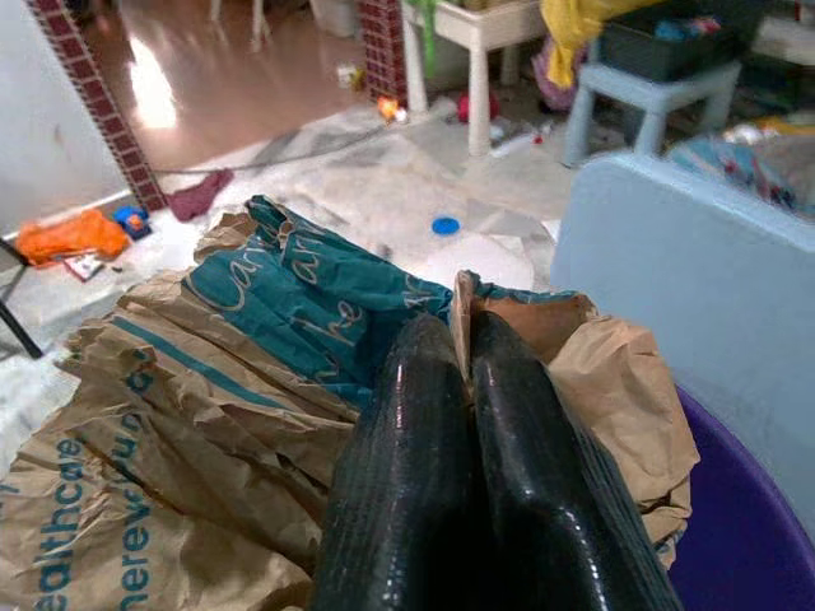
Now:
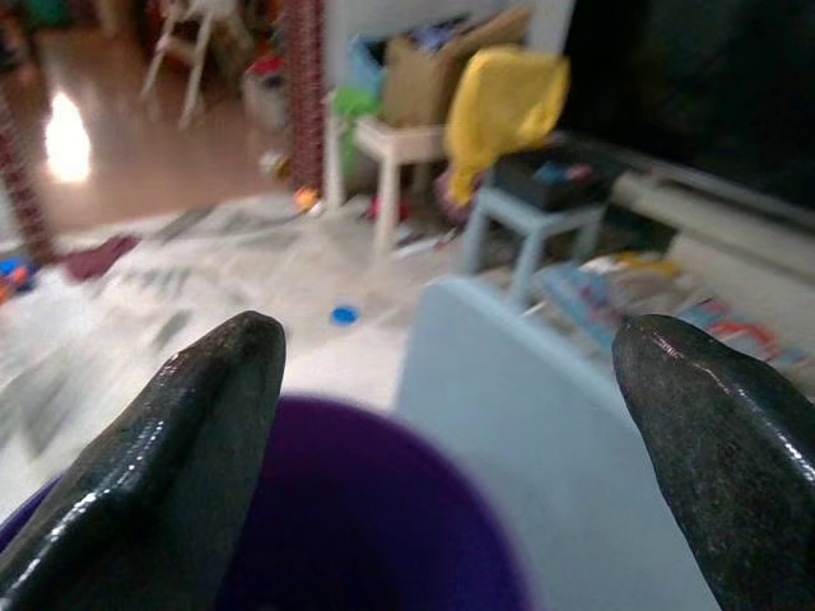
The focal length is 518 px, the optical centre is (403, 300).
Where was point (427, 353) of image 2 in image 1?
[591, 250]
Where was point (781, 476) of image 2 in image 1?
on the gripper
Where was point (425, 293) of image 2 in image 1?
[587, 178]
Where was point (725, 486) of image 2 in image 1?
on the gripper
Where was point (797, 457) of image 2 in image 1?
out of view
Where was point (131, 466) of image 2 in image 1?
on the gripper
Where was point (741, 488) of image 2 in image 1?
on the gripper
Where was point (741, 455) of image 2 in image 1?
on the gripper
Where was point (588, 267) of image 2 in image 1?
[732, 139]
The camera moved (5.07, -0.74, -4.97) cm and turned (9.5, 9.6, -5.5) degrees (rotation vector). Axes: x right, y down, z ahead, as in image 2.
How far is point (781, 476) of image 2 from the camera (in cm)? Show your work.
Same point in image 1: it moves with the camera, so can't triangulate
Estimated depth ≈ 6.0 cm
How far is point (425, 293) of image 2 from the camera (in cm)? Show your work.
Same point in image 1: (587, 178)
Lens distortion: small
Without the rotation = (587, 178) rotated by (-9.5, -9.6, 5.5) degrees = (497, 282)
Disparity in x = 497 - 425 = 72 px
Pixels from centre = 497 - 403 = 94 px
Depth = (focal length × move right - pixels from centre × move ahead) / disparity = (518 × 5.07 - 94 × (-4.97)) / 72 = (2626.26 - (-467.18)) / 72 = 3093.44 / 72 = 43.0 cm
